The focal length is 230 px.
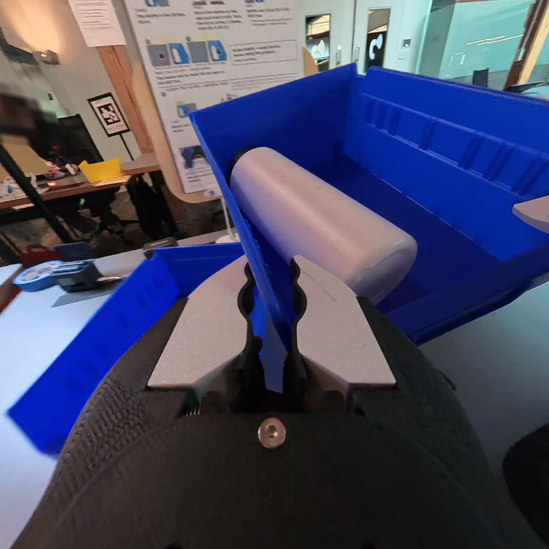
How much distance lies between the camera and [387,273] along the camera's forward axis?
0.146 metres

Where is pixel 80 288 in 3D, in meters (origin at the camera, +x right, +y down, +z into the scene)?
(-0.429, 0.031, 0.509)

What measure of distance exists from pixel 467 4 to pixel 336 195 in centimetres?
611.5

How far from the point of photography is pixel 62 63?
445.5 cm

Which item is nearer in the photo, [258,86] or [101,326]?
[101,326]

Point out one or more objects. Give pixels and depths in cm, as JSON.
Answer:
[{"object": "bottle", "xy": [314, 220], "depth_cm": 16.0}, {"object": "blue bin", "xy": [445, 142], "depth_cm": 20.9}]

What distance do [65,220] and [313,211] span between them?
2557 millimetres

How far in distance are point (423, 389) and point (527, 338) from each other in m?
0.396

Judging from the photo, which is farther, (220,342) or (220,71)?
(220,71)

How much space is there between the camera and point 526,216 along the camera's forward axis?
0.155 metres

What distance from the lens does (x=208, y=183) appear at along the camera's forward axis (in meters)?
0.460

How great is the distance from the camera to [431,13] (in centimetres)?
393.0

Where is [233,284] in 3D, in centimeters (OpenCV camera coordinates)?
(-1.8, 0.4, 10.1)

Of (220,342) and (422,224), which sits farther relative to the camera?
(422,224)

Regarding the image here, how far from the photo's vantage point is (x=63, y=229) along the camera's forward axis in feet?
4.210

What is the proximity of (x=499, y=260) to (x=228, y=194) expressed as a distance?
0.748ft

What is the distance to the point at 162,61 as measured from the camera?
0.382 metres

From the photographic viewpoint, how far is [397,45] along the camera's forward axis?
407.4 centimetres
